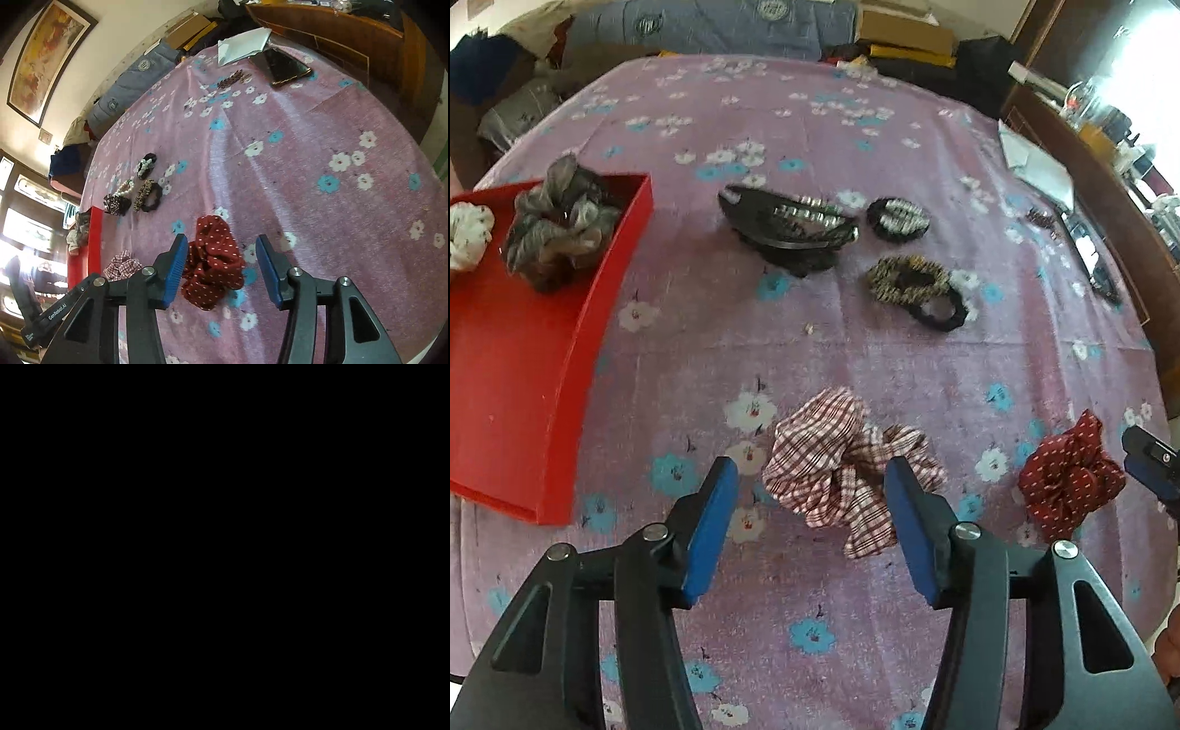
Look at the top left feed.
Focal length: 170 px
* **the point at (x=226, y=48) camera distance:** 36.0cm
* **the dark red dotted scrunchie near (x=213, y=261) camera distance:** 12.7cm
* **the dark phone-like slab near (x=286, y=68) camera distance:** 23.2cm
